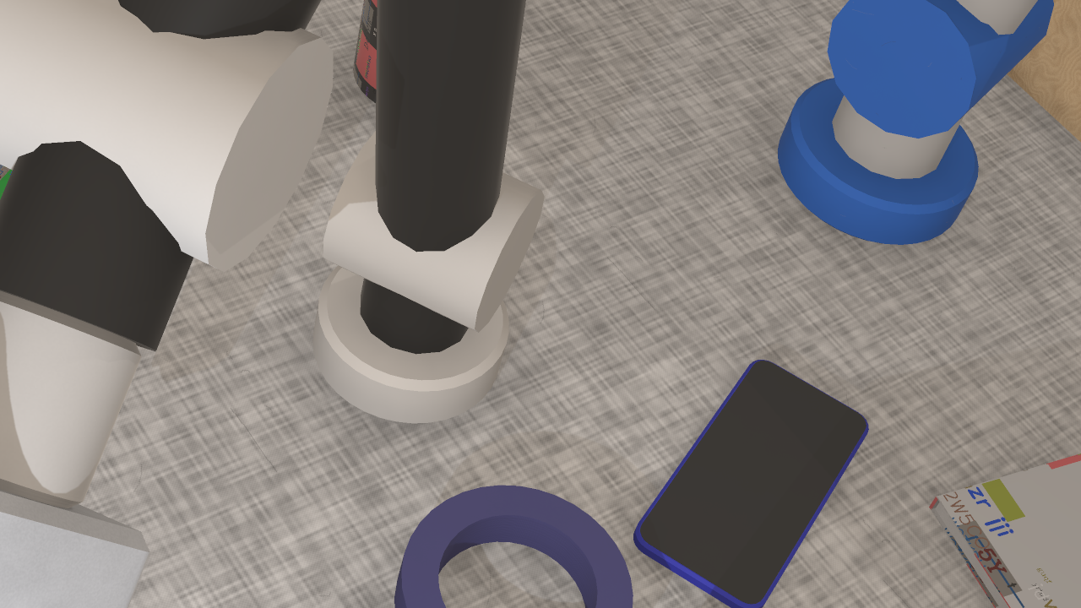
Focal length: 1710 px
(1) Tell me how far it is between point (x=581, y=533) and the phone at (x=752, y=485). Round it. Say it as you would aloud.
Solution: eleven centimetres
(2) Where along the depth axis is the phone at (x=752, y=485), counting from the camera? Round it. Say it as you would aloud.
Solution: eighty-nine centimetres
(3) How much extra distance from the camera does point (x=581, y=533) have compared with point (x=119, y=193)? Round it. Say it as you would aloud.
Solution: thirty-five centimetres
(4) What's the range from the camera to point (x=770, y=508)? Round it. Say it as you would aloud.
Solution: eighty-eight centimetres
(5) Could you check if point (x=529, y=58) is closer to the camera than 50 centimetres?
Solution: no
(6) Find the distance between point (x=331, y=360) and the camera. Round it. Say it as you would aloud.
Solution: eighty-seven centimetres
